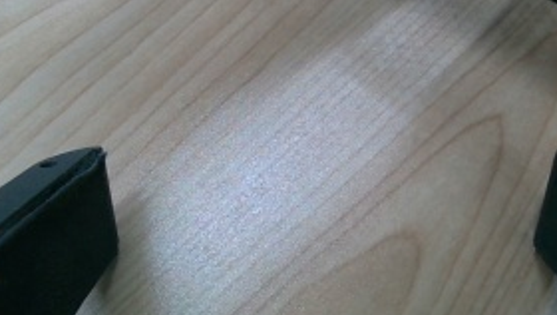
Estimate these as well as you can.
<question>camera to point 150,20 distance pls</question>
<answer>About 13.8 cm from the camera.</answer>
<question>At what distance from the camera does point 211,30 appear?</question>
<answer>Depth: 13.6 cm.</answer>
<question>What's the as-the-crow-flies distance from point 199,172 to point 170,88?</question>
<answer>Approximately 2.9 cm.</answer>
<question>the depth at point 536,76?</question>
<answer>It's 12.3 cm away.</answer>
